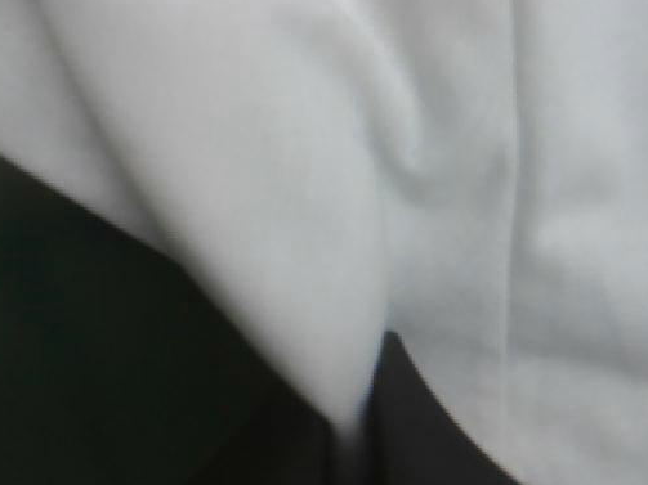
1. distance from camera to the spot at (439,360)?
12.6 cm.
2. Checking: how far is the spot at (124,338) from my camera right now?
12.0 cm.
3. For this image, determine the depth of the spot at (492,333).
12.3 cm.
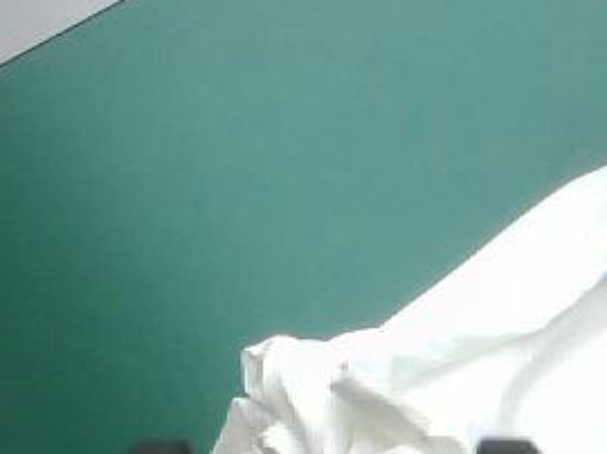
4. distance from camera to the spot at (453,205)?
56.5 cm.
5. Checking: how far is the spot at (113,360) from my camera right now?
55.7 cm.
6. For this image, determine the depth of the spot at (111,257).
59.1 cm.
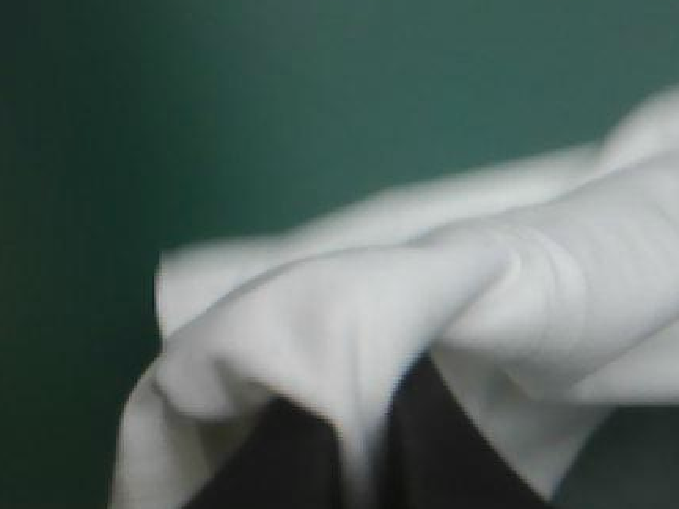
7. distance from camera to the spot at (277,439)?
8.8 cm.
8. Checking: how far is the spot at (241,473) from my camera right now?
8.2 cm.
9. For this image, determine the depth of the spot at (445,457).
8.4 cm.
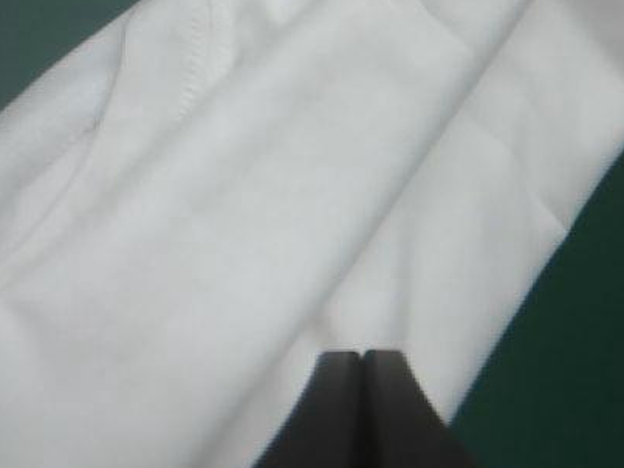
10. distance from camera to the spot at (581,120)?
27.2 cm.
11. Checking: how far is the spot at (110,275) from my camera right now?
19.3 cm.
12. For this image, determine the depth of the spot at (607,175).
27.4 cm.
